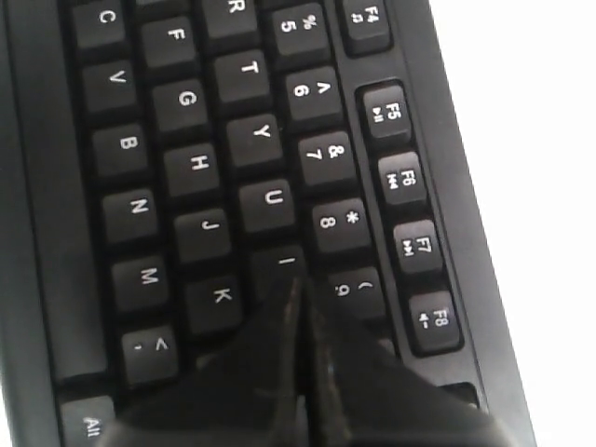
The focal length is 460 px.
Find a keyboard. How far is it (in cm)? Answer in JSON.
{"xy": [222, 148], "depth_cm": 13.0}
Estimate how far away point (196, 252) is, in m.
0.13
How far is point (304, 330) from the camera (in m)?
0.10
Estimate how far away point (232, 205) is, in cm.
12.8
